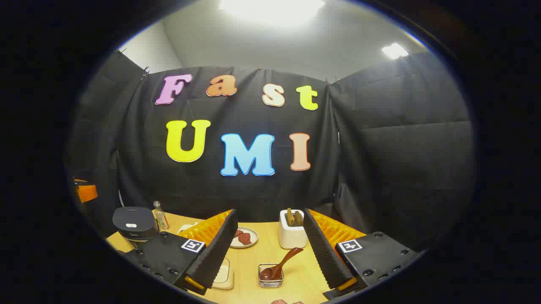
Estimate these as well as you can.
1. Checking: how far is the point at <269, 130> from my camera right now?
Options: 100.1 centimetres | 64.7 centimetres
100.1 centimetres
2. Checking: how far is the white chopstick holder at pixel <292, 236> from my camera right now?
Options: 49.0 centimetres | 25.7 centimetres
49.0 centimetres
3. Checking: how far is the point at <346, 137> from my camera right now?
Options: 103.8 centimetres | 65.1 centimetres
103.8 centimetres
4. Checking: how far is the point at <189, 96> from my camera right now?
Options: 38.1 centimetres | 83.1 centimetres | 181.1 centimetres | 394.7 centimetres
83.1 centimetres
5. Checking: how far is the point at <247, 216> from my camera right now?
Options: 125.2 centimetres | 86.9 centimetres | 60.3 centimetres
86.9 centimetres
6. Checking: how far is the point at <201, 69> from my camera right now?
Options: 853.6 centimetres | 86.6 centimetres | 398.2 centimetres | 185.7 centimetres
86.6 centimetres
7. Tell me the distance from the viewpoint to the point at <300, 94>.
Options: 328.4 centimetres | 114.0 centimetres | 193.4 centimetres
114.0 centimetres
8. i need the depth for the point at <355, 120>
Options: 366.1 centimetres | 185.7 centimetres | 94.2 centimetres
94.2 centimetres
